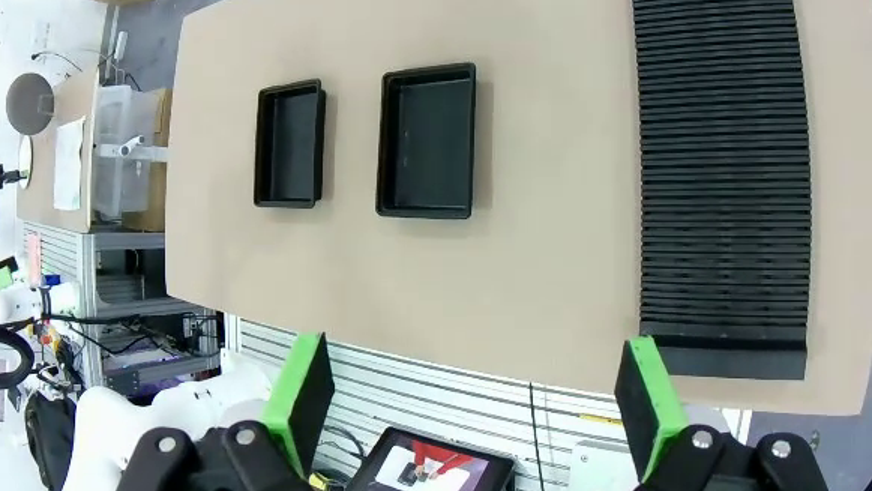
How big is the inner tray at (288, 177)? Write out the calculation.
Real span: about 19.0 cm
Edges: (287, 206), (292, 84)
Span in the image = sqrt((292 - 287)^2 + (206 - 84)^2) = 122 px
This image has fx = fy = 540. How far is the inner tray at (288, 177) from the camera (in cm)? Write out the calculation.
Depth = focal length * real span / span in the image = 540 * 19.0 / 122 = 84.1 cm
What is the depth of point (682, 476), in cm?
8.1
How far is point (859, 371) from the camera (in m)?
0.430
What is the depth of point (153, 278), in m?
2.211
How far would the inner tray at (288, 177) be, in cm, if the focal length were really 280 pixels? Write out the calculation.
Depth = focal length * real span / span in the image = 280 * 19.0 / 122 = 43.6 cm
